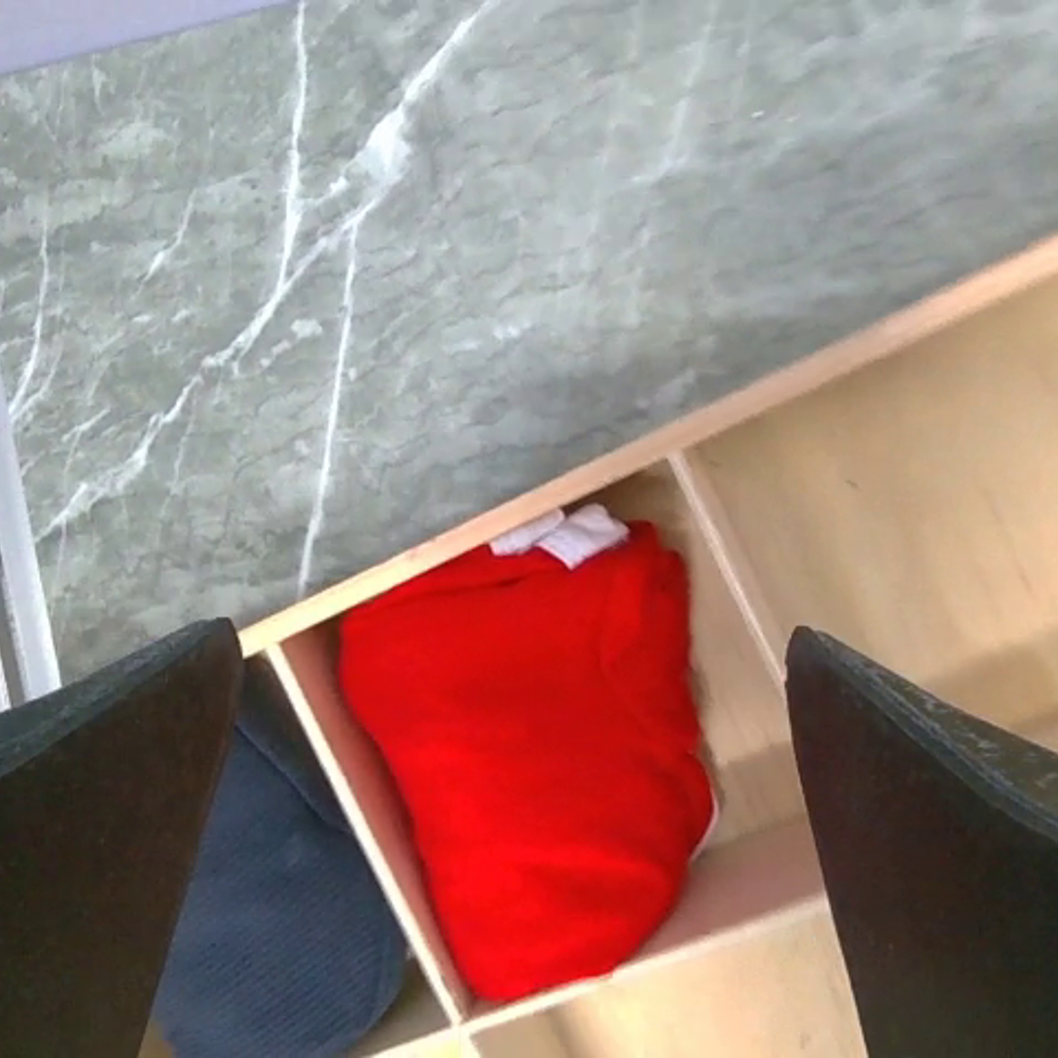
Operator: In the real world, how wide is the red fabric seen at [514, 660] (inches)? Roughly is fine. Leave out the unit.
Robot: 3
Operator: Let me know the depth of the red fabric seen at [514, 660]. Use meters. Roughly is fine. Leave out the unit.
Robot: 0.23
